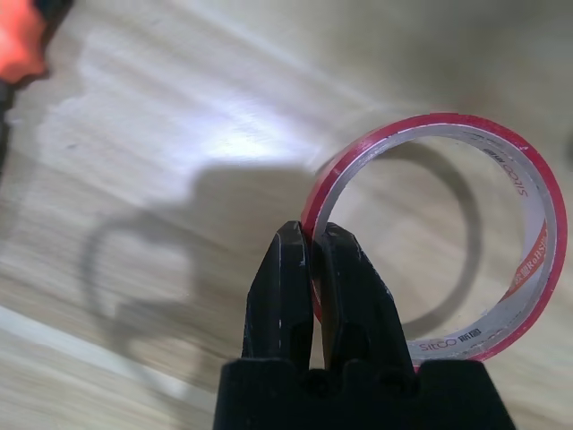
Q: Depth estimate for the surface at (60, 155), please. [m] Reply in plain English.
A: Relative to the camera, the surface at (60, 155) sits at a depth of 0.14 meters.
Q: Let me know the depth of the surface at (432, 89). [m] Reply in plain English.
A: The distance from the camera to the surface at (432, 89) is 0.15 meters.
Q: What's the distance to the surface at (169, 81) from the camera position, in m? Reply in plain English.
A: From the viewpoint of this photo, the surface at (169, 81) is 0.14 meters away.
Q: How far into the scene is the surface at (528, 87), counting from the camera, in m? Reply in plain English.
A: The surface at (528, 87) appears at a camera distance of 0.16 meters.
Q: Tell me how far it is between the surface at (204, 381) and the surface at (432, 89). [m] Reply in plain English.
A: The distance separating the surface at (204, 381) and the surface at (432, 89) is roughly 0.16 meters.
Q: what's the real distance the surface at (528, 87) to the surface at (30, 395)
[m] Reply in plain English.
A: The Euclidean distance from the surface at (528, 87) to the surface at (30, 395) measures 0.25 meters.
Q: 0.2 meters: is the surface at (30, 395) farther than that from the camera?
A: no
